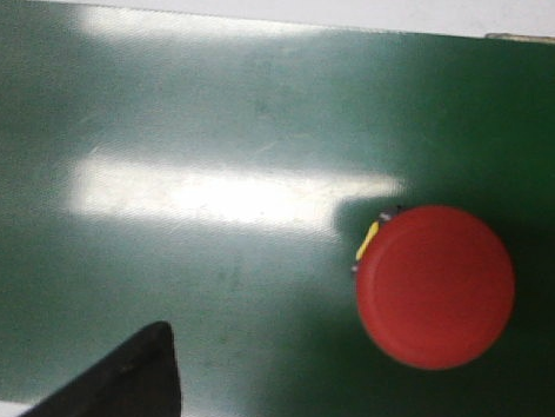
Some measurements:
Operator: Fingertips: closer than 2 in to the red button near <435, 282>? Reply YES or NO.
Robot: YES
